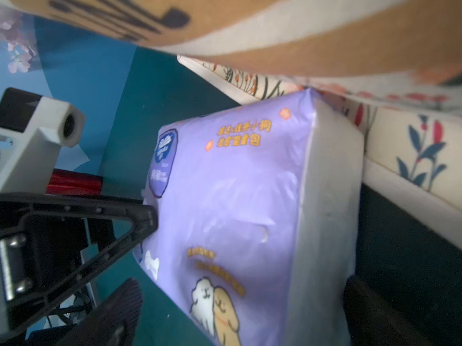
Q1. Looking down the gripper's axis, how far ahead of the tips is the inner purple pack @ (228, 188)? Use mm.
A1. 25 mm more.

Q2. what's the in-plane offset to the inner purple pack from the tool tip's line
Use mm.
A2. Just 8 mm to the left and 36 mm up.

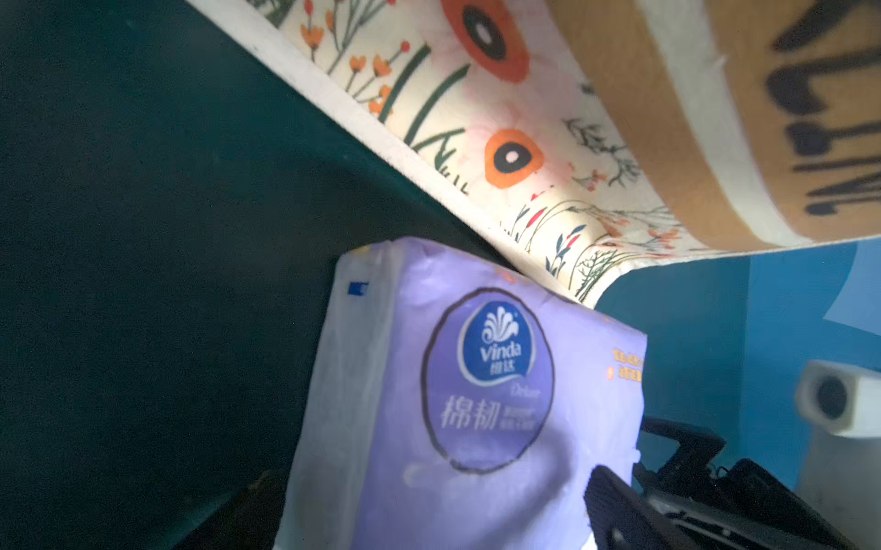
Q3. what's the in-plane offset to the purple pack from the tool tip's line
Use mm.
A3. Just 10 mm to the right and 27 mm up.

